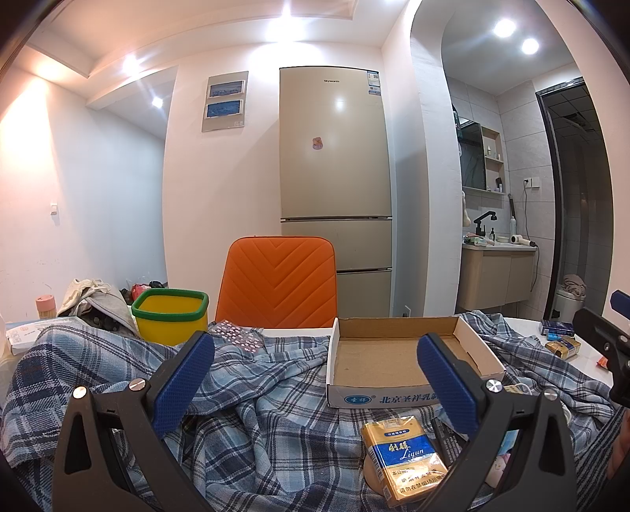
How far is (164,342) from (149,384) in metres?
0.327

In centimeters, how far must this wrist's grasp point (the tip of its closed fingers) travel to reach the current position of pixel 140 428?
10.1

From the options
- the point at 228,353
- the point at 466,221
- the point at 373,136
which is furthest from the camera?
the point at 466,221

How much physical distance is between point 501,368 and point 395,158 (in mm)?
1605

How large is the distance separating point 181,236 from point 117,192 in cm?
170.2

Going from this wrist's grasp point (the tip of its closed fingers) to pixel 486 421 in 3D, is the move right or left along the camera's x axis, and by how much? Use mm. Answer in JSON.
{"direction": "right", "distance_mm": 50}

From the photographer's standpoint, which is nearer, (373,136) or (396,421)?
(396,421)

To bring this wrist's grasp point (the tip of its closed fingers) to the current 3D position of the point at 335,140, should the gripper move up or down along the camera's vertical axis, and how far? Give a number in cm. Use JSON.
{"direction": "up", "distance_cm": 60.0}

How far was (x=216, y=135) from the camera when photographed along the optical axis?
1.428 meters

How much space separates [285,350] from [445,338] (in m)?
0.294

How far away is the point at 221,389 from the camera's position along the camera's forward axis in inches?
9.26

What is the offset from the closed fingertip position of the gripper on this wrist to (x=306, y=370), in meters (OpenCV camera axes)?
(-0.011, 0.127, 0.210)

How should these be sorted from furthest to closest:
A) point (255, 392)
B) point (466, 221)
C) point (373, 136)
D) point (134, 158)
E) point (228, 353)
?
point (134, 158), point (466, 221), point (373, 136), point (228, 353), point (255, 392)

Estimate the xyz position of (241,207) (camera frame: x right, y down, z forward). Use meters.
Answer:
(-0.479, -0.369, 1.529)

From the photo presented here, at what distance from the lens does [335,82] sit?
0.958 m

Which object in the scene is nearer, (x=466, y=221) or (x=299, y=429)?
(x=299, y=429)

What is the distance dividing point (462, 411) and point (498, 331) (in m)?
0.456

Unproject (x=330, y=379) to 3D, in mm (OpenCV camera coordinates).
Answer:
(19, 138, 263)

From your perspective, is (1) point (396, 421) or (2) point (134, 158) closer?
(1) point (396, 421)

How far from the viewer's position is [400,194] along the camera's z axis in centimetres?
152.3

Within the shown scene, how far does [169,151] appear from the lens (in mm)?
1416

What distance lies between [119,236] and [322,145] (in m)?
2.718

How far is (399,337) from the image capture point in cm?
41.1

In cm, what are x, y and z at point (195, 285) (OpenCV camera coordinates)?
(-85.9, 16.2, 160.5)

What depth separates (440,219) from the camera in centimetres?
118.0

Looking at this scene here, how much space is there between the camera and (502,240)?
1566mm

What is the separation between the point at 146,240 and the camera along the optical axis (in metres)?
2.697
